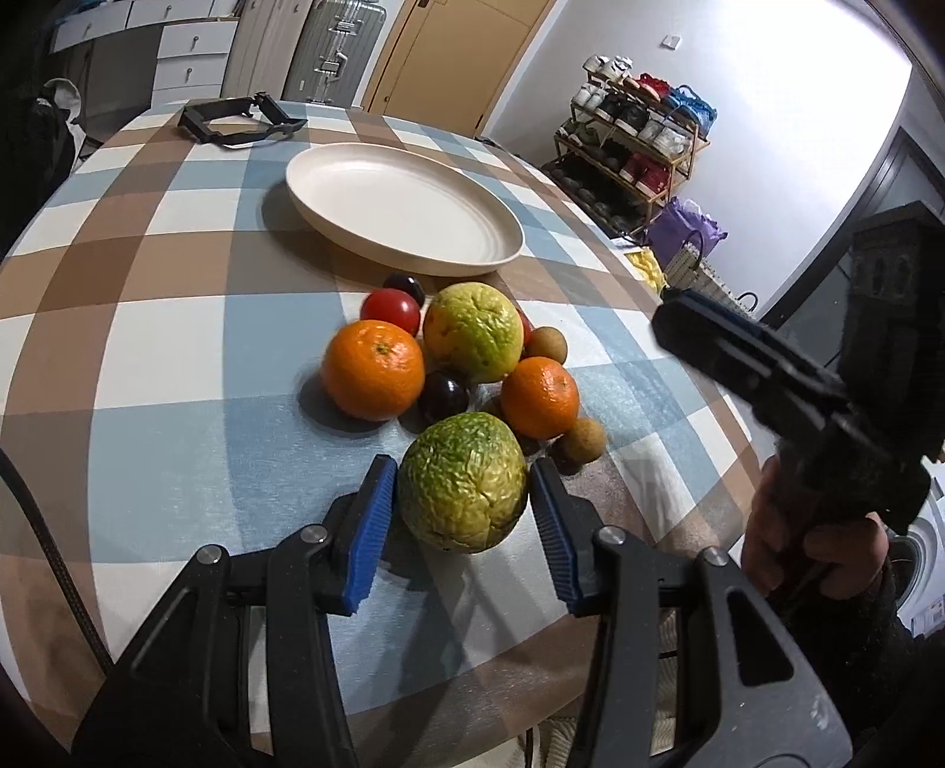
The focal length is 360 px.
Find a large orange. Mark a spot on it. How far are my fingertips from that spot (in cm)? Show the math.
Where the fingertips would meet: pixel (462, 464), depth ≈ 13.1 cm
Large orange: pixel (372, 366), depth ≈ 13.1 cm
Ahead = object depth - fingertip depth = 13.1 - 13.1 = 0.0 cm
Right of the fingertips ≈ -3.3 cm
Down from the fingertips ≈ -3.6 cm
Distance = sqrt(ahead^2 + right^2 + down^2) = sqrt(0.0^2 + (-3.3)^2 + (-3.6)^2) = 4.9 cm
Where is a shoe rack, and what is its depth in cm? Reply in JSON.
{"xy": [680, 166], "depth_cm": 125.6}
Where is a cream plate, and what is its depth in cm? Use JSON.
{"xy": [401, 209], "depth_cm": 27.9}
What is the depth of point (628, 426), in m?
0.230
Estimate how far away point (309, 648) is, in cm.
4.2
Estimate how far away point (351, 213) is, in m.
0.243
